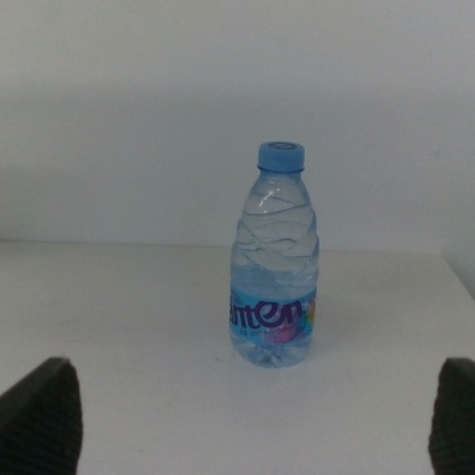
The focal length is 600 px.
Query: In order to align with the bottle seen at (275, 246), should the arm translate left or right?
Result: From what I can see, right.
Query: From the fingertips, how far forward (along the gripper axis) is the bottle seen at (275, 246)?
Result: 11.8 in or so.
